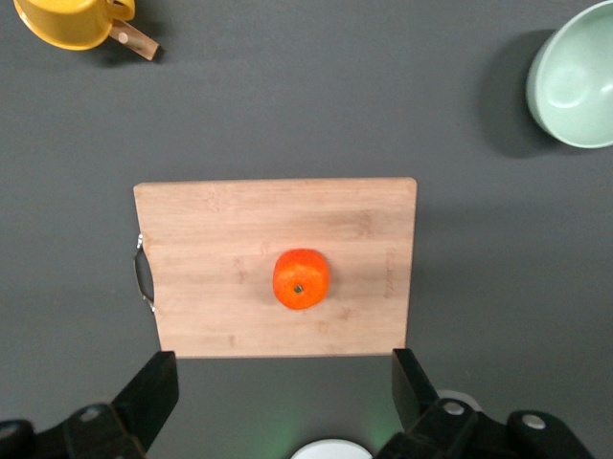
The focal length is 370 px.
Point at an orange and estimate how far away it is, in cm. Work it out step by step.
Location: (301, 276)
Edges: (300, 249), (300, 309)
Size in pixels = 309 - 249 = 60 px
Physical size ≈ 7.1 cm
Depth = focal length * physical size / size in pixels = 370 * 7.1 / 60 = 43.8 cm
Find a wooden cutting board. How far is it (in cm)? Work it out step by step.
Location: (215, 236)
Edges: (152, 270), (410, 265)
Size in pixels = sqrt((410 - 152)^2 + (270 - 265)^2) = 258 px
Physical size ≈ 32.6 cm
Depth = focal length * physical size / size in pixels = 370 * 32.6 / 258 = 46.8 cm
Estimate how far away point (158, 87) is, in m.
0.411
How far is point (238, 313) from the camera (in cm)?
48.8
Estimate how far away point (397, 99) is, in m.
0.418
